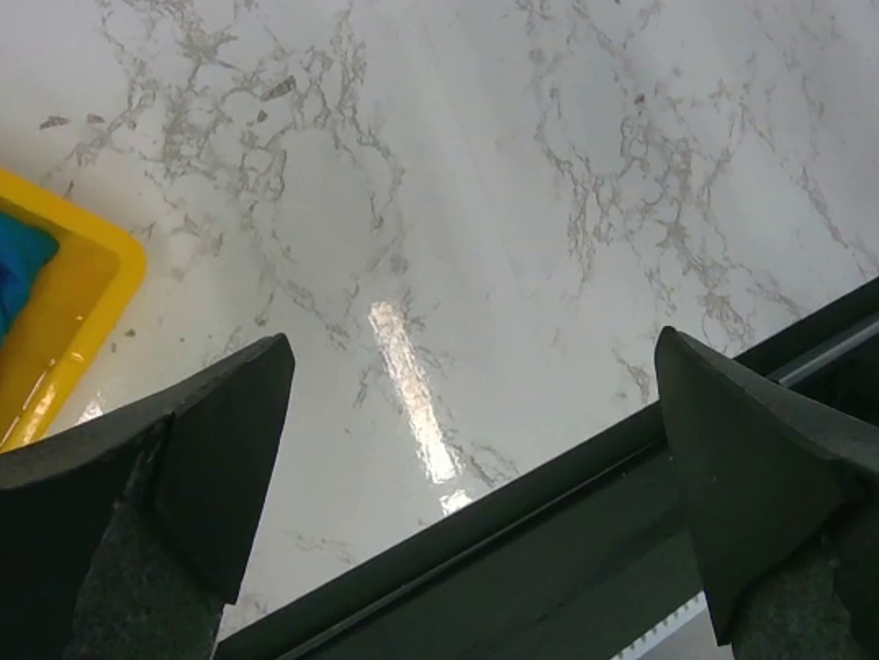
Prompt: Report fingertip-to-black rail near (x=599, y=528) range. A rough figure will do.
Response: roughly 37 centimetres

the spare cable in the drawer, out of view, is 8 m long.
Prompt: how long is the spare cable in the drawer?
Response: 8 m long

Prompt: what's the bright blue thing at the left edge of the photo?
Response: it looks like a bit of crumpled blue cloth or soft material, though only part of it shows.

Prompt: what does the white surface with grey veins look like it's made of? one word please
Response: marble

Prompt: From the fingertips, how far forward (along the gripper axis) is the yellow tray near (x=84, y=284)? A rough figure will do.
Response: roughly 14 centimetres

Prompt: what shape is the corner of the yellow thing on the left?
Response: it's a rounded corner.

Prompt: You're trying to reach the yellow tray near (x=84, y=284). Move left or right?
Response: left

